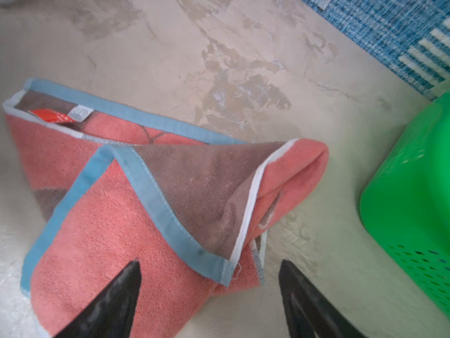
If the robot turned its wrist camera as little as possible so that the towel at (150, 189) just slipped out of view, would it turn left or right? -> Right.
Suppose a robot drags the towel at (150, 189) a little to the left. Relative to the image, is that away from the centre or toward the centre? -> Away from the centre.
